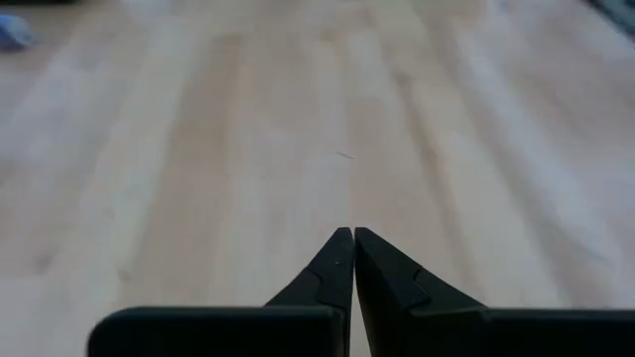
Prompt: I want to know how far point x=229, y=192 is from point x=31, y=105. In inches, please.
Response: The distance separating point x=229, y=192 and point x=31, y=105 is roughly 8.2in.

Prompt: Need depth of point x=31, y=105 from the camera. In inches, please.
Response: In camera coordinates, point x=31, y=105 has a depth of 10.6in.

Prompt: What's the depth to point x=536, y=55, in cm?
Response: The distance from the camera to point x=536, y=55 is 28.8cm.

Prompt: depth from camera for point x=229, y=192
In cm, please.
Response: Point x=229, y=192 is at a depth of 20.7cm.

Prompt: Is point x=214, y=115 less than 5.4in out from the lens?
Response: no

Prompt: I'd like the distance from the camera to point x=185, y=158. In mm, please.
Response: Point x=185, y=158 is at a depth of 226mm.

